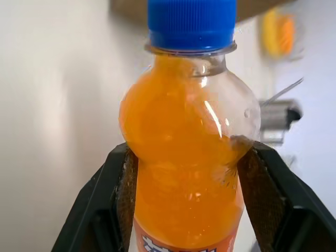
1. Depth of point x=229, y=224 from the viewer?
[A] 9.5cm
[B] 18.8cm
[A] 9.5cm
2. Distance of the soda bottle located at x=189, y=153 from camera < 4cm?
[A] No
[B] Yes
[A] No
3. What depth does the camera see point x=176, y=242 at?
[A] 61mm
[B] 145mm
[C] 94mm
[C] 94mm
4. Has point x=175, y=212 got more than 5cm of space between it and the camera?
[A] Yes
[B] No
[A] Yes
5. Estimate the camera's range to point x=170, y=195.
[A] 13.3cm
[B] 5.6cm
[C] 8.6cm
[C] 8.6cm
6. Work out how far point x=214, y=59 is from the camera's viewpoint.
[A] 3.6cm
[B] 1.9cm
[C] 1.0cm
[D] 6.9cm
[D] 6.9cm
